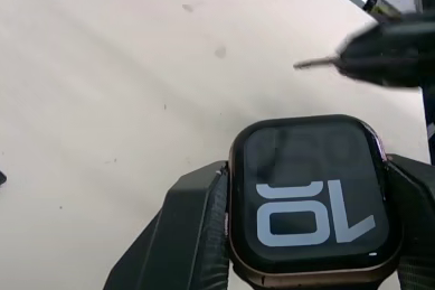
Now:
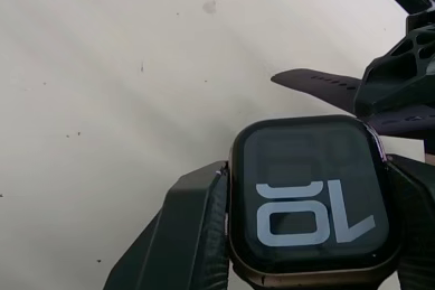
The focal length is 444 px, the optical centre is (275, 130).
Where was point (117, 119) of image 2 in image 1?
[145, 147]
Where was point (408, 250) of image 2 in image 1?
on the gripper
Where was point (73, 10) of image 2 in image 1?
[105, 65]
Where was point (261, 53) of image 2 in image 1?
[268, 88]
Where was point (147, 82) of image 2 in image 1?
[168, 117]
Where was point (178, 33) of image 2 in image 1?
[193, 76]
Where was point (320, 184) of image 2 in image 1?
moved
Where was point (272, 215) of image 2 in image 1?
moved
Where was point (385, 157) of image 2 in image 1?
on the gripper
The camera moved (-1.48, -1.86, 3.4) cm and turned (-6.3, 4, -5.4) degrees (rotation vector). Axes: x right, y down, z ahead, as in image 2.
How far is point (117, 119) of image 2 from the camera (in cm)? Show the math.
In image 1: (145, 147)
Lens distortion: small
With the camera's turn undone = (145, 147) rotated by (6.3, -4, 5.4) degrees = (111, 84)
Disparity in y = 84 - 119 = -35 px
Pixels from centre = 84 - 130 = -46 px
Depth = (focal length * move down - pixels from centre * move ahead) / disparity = (444 * (-1.86) - (-46) * 3.4) / (-35) = (-825.84 - (-156.4)) / (-35) = -669.44 / (-35) = 19.1 cm
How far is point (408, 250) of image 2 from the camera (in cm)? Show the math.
In image 1: it moves with the camera, so can't triangulate
Depth by eye ~ 8.4 cm
